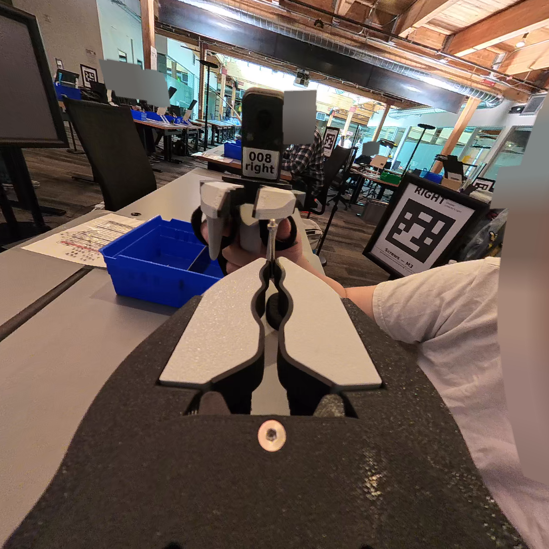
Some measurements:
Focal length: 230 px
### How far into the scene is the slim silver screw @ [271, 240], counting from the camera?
143mm

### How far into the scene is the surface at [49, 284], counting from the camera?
439mm

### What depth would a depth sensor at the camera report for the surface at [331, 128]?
2470mm

